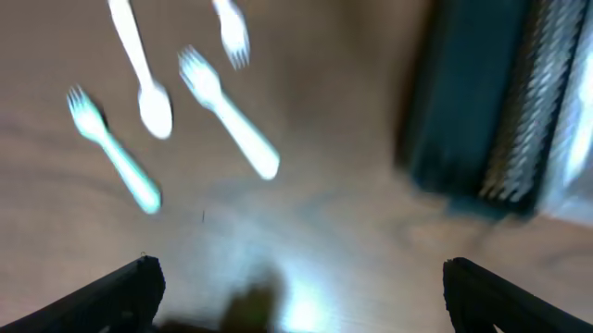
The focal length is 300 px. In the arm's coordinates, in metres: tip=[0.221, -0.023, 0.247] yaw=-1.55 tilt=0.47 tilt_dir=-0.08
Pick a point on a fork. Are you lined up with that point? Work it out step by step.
Fork: pixel (89, 123)
Going straight down, the gripper lands at: (286, 197)
Gap right in the picture: about -0.224 m
Gap up in the picture: about 0.084 m
Picture right, in the arm's axes = (cos(yaw), sin(yaw)) = (cos(-1.55), sin(-1.55)) = (0.021, -1.000)
Picture up, in the arm's axes = (-sin(yaw), cos(yaw)) = (1.000, 0.021)
Move = gap right * picture right + gap up * picture up = -0.224 * (0.021, -1.000) + 0.084 * (1.000, 0.021) = (0.079, 0.226) m
New position = tip + move = (0.221, -0.023) + (0.079, 0.226) = (0.300, 0.203) m
Length of the move = sqrt(0.079^2 + 0.226^2) = 0.239 m
Lined up (within 0.02 m)? 0.239 >= 0.02, so no
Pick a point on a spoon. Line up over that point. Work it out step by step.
Spoon: pixel (153, 98)
Going straight down, the gripper lands at: (286, 197)
Gap right in the picture: about -0.154 m
Gap up in the picture: about 0.113 m
Picture right, in the arm's axes = (cos(yaw), sin(yaw)) = (cos(-1.55), sin(-1.55)) = (0.021, -1.000)
Picture up, in the arm's axes = (-sin(yaw), cos(yaw)) = (1.000, 0.021)
Move = gap right * picture right + gap up * picture up = -0.154 * (0.021, -1.000) + 0.113 * (1.000, 0.021) = (0.110, 0.156) m
New position = tip + move = (0.221, -0.023) + (0.110, 0.156) = (0.331, 0.133) m
Length of the move = sqrt(0.110^2 + 0.156^2) = 0.191 m
Lined up before moving (within 0.02 m)? 0.191 >= 0.02, so no
